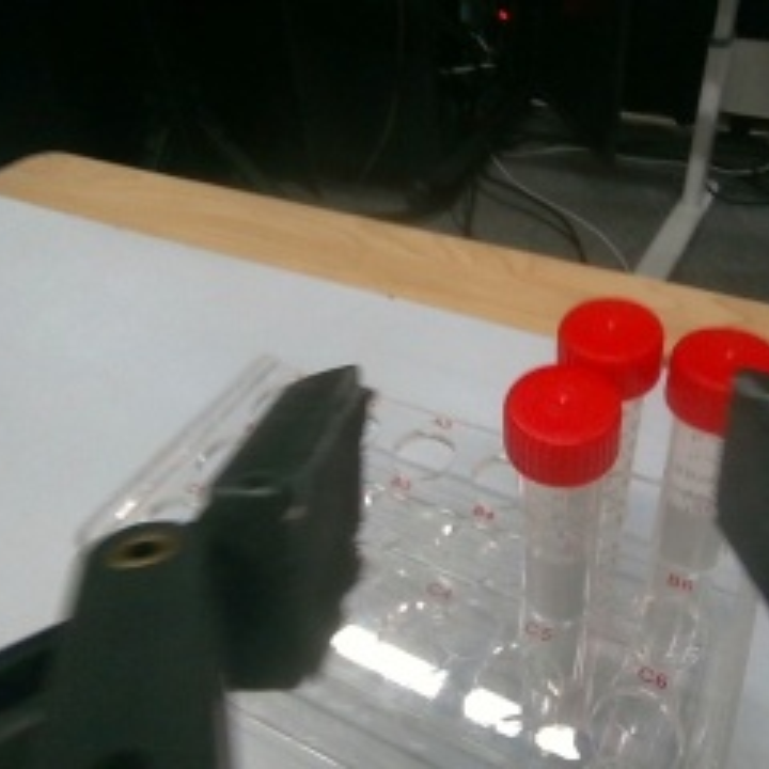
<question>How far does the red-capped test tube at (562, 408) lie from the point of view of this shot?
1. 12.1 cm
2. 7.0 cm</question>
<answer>1</answer>
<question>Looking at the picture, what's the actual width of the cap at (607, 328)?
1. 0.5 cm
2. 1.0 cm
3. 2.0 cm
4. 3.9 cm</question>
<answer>3</answer>
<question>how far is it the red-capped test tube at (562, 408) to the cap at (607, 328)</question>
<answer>2.4 cm</answer>
